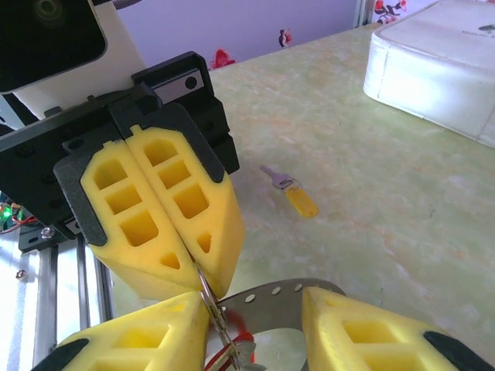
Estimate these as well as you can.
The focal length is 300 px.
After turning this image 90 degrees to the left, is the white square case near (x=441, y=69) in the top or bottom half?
top

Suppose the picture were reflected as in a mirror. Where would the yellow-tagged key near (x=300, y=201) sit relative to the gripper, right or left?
left

